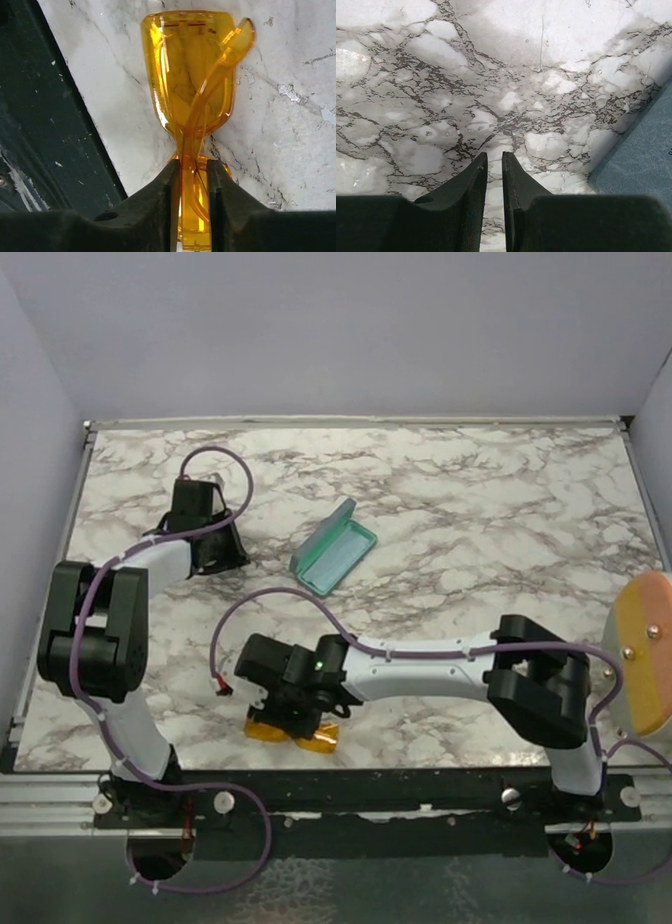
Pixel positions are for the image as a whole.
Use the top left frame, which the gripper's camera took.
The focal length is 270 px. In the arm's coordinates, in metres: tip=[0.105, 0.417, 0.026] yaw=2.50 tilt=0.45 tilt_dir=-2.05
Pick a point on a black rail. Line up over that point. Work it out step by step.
Black rail: pixel (6, 106)
Spot straight below the gripper: (195, 161)
Error right in the image ~ -0.114 m
Error up in the image ~ 0.027 m
Image right, in the arm's axes = (cos(yaw), sin(yaw)) = (cos(2.50), sin(2.50)) = (-0.801, 0.598)
Image up, in the arm's axes = (-sin(yaw), cos(yaw)) = (-0.598, -0.801)
Move = error right * image right + error up * image up = -0.114 * (-0.801, 0.598) + 0.027 * (-0.598, -0.801) = (0.075, -0.090) m
Target = tip + move = (0.105, 0.417) + (0.075, -0.090) = (0.180, 0.327) m
Distance to move = sqrt(0.075**2 + (-0.090)**2) = 0.117 m
Already lined up (within 0.02 m)? 0.117 >= 0.02, so no
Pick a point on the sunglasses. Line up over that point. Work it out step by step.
Sunglasses: pixel (193, 75)
Spot straight below the gripper: (195, 161)
Error right in the image ~ 0.000 m
Error up in the image ~ 0.049 m
Image right, in the arm's axes = (cos(yaw), sin(yaw)) = (cos(2.50), sin(2.50)) = (-0.801, 0.598)
Image up, in the arm's axes = (-sin(yaw), cos(yaw)) = (-0.598, -0.801)
Move = error right * image right + error up * image up = 0.000 * (-0.801, 0.598) + 0.049 * (-0.598, -0.801) = (-0.029, -0.039) m
Target = tip + move = (0.105, 0.417) + (-0.029, -0.039) = (0.076, 0.378) m
Distance to move = sqrt((-0.029)**2 + (-0.039)**2) = 0.049 m
Already lined up (within 0.02 m)? 0.049 >= 0.02, so no
